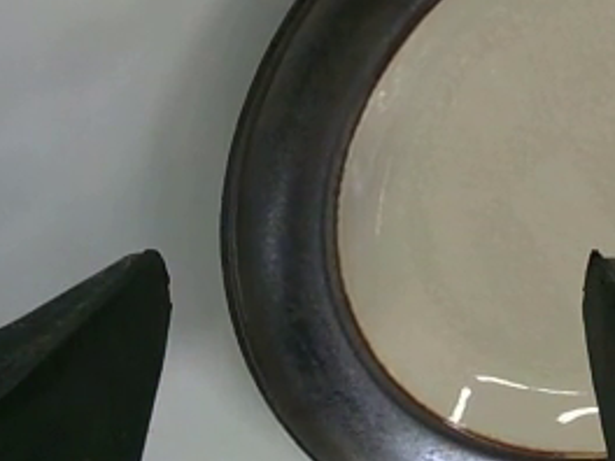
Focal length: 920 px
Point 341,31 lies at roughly 19 cm from the camera.
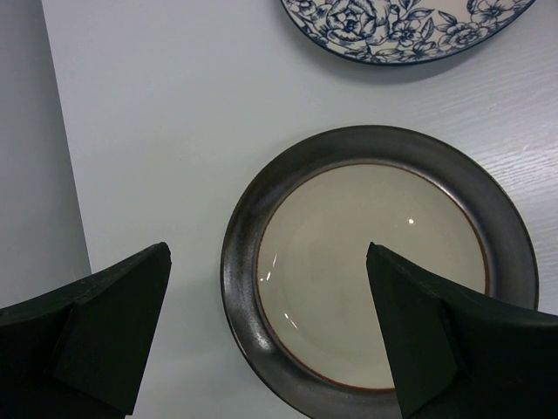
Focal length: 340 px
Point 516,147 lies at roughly 25 cm from the camera.
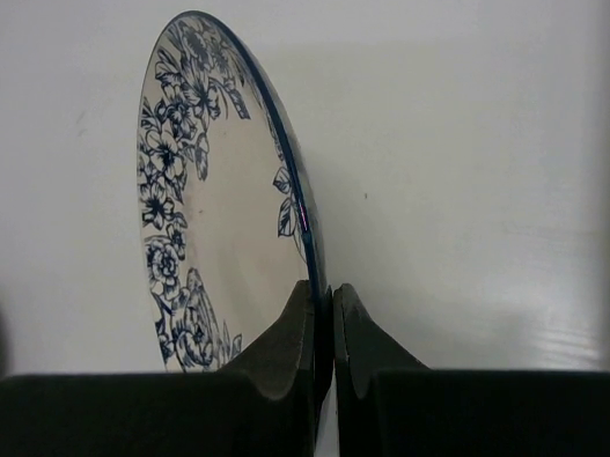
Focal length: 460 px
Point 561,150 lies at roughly 26 cm from the camera.
